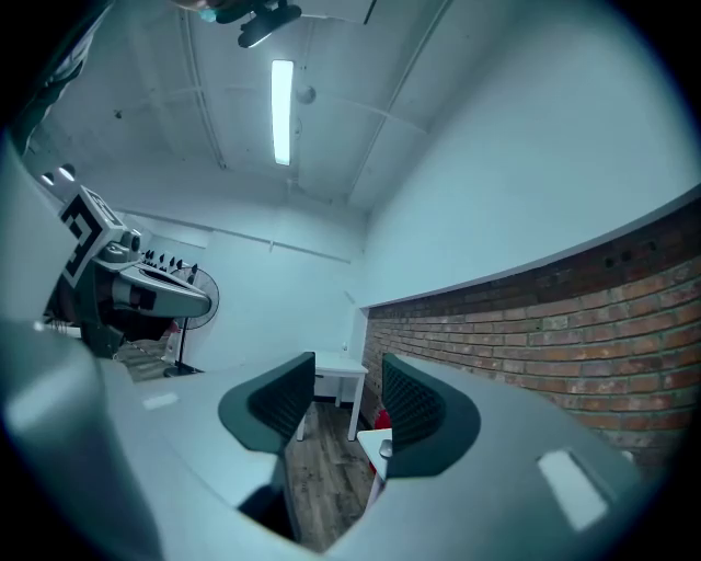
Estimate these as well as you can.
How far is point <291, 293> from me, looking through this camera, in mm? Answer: Looks like 2216mm.
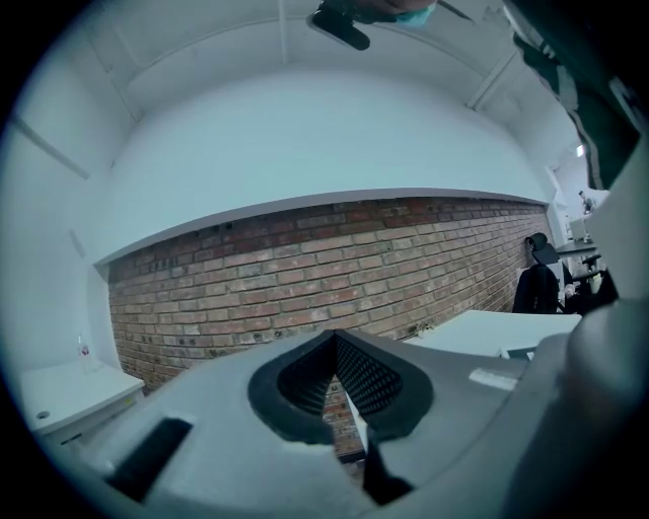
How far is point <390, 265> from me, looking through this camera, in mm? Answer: Looks like 681mm.
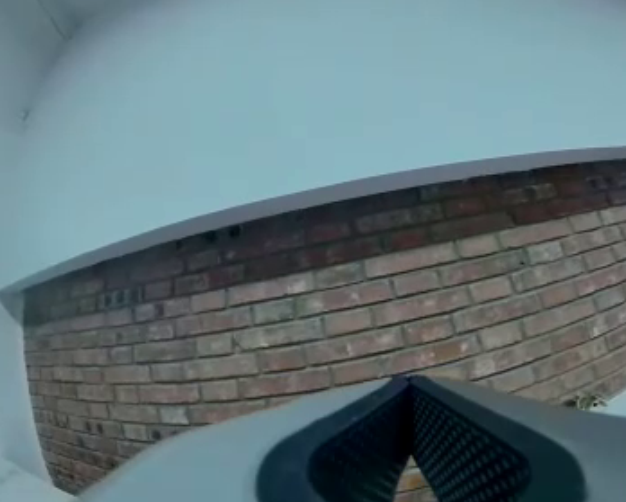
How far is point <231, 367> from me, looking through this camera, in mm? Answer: Looks like 685mm.
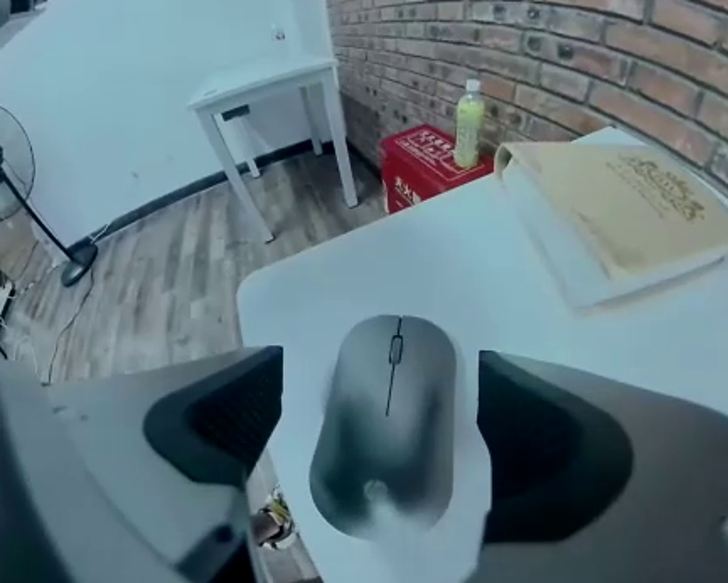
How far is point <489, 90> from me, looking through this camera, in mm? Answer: Looks like 455mm.
